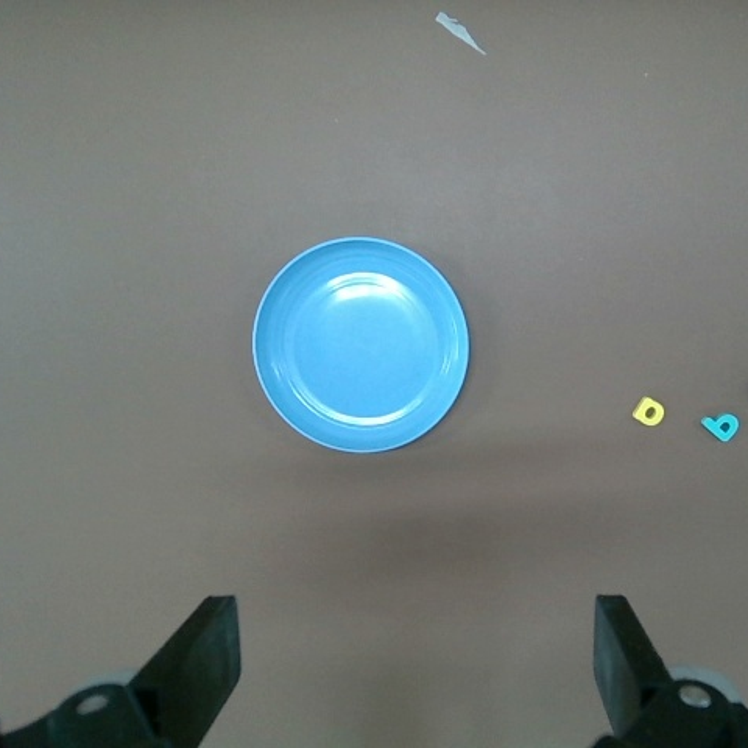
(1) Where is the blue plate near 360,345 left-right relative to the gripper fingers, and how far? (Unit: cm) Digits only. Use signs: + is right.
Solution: -8.1
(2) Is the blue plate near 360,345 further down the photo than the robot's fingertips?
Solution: no
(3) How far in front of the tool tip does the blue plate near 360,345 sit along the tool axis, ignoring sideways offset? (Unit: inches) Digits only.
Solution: 16.3
